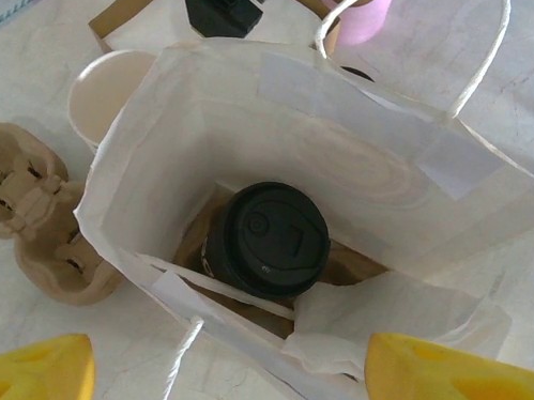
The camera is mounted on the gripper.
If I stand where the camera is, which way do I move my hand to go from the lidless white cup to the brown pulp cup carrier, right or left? left
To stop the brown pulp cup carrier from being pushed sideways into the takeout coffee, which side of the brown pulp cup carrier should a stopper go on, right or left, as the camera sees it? right
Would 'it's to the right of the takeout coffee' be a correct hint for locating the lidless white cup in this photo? no
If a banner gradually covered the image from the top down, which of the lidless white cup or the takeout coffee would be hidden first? the lidless white cup
